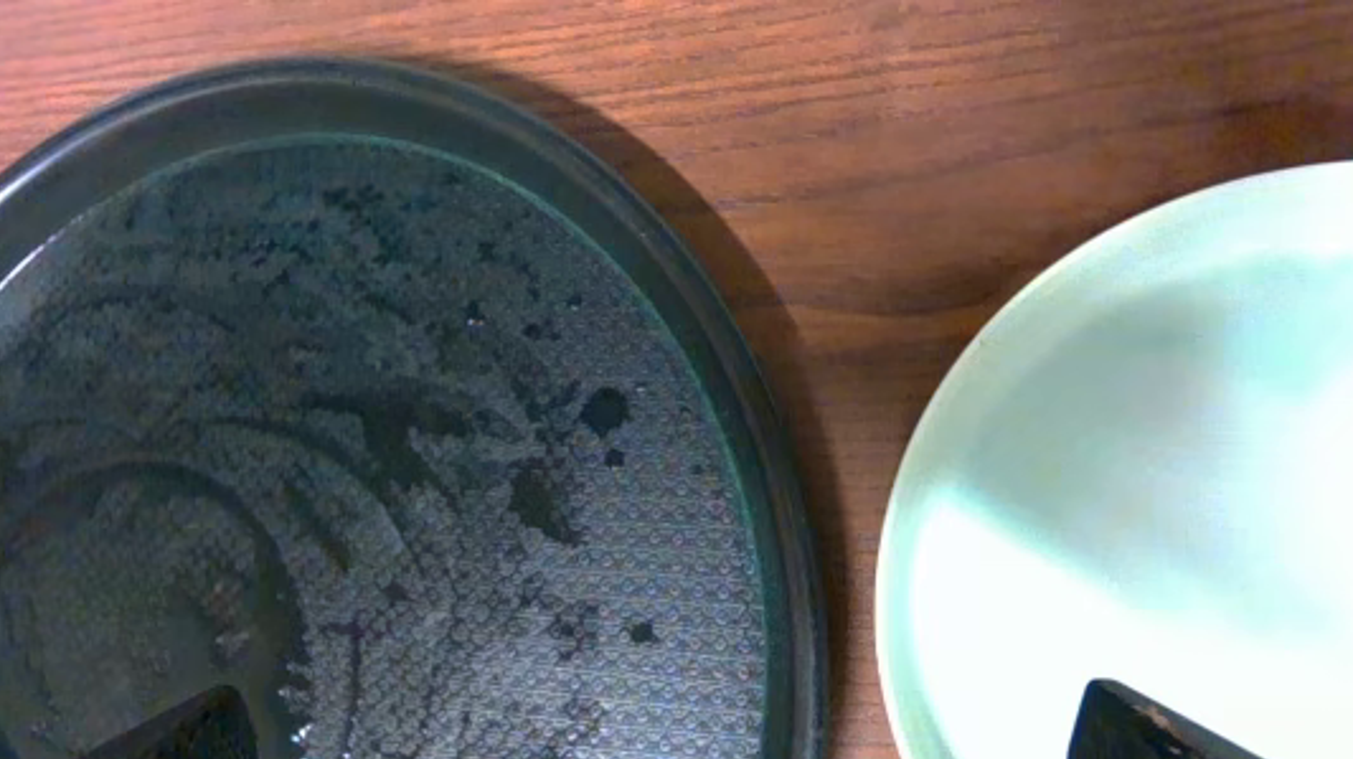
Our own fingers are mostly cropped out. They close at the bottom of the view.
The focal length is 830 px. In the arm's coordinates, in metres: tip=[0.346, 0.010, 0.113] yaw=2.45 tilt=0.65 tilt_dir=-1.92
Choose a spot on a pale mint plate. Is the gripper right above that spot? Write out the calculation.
Pale mint plate: at (1186, 508)
Spot straight below the gripper: (764, 673)
Gap right in the image ≈ 0.097 m
Gap up in the image ≈ 0.039 m
Image right, in the arm's axes = (cos(yaw), sin(yaw)) = (cos(2.45), sin(2.45)) = (-0.770, 0.638)
Image up, in the arm's axes = (-sin(yaw), cos(yaw)) = (-0.638, -0.770)
Move = gap right · image right + gap up · image up = 0.097 · (-0.770, 0.638) + 0.039 · (-0.638, -0.770) = (-0.100, 0.032) m
Goal = tip + move = (0.346, 0.010) + (-0.100, 0.032) = (0.246, 0.042) m
Length of the move = √((-0.100)² + 0.032²) = 0.105 m
Lined up (within 0.02 m)? 0.105 ≥ 0.02, so no
